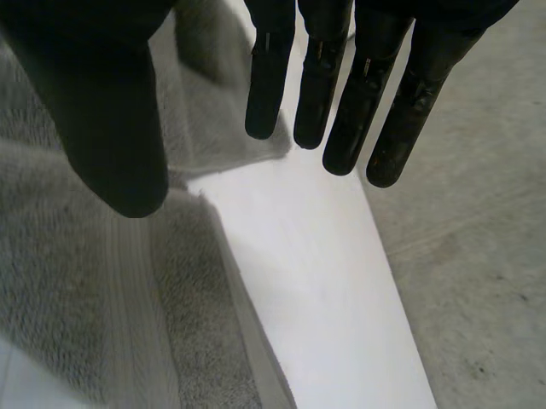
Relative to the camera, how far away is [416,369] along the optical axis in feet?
1.631

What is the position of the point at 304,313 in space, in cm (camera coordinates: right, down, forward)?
(3.7, 11.8, 35.1)

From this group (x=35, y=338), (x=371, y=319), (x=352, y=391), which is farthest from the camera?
(x=371, y=319)

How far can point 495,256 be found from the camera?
0.507m

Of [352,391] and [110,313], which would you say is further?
[352,391]

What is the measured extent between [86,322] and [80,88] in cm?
15.6

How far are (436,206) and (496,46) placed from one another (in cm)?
32.0

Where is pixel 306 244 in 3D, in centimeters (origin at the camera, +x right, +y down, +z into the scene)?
(4.5, 5.3, 41.8)

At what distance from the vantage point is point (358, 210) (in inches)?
24.46

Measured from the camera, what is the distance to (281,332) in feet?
1.024

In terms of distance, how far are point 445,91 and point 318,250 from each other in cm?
44.9

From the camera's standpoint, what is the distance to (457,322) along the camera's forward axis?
512 millimetres

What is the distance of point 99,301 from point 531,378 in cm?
53.4

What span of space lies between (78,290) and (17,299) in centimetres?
2.9

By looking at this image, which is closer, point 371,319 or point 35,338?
point 35,338

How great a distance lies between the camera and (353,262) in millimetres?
498

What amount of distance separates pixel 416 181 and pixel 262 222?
1.292ft

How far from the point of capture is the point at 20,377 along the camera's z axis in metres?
0.150

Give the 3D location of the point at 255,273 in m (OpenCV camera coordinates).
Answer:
(-0.014, 0.069, 0.322)

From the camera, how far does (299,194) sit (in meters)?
0.467

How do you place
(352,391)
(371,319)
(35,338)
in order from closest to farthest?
(35,338) < (352,391) < (371,319)

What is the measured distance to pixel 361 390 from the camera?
0.366m

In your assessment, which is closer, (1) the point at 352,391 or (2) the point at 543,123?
(1) the point at 352,391
